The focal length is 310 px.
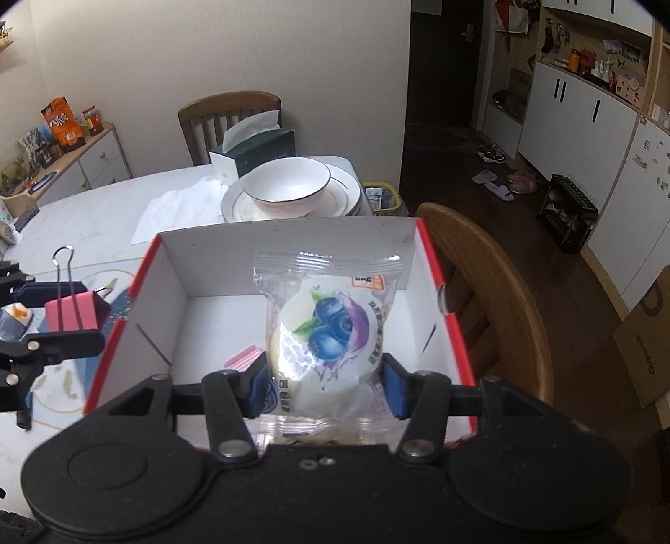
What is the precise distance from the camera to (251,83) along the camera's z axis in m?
1.020

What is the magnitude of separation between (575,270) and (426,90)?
1.998 metres

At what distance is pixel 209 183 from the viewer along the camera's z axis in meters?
0.559

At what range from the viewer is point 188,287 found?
366 millimetres

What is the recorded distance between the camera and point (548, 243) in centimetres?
154.1

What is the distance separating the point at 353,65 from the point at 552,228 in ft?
4.978

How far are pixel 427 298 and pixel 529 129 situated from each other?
2372 mm

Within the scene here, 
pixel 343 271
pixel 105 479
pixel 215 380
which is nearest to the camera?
pixel 105 479

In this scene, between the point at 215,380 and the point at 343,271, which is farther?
the point at 343,271

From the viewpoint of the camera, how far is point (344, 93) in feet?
3.543

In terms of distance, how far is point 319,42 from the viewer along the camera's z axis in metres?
0.912

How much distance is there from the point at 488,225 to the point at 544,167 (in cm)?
76.9

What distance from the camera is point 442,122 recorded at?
2.577m

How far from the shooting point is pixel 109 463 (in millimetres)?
41

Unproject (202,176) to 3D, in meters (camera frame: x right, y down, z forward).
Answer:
(-0.268, -0.233, 0.599)

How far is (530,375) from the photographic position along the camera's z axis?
272mm

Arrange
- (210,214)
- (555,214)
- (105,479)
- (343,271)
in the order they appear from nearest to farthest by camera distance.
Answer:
(105,479) → (343,271) → (210,214) → (555,214)

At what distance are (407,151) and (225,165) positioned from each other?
209.8cm

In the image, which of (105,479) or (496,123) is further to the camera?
(496,123)

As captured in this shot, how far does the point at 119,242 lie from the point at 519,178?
7.966ft

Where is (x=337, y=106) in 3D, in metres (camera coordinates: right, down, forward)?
(0.039, -0.735, 1.124)

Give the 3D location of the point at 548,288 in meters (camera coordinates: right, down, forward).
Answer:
(1.137, 0.014, 1.320)

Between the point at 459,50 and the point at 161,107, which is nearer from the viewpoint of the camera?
the point at 161,107
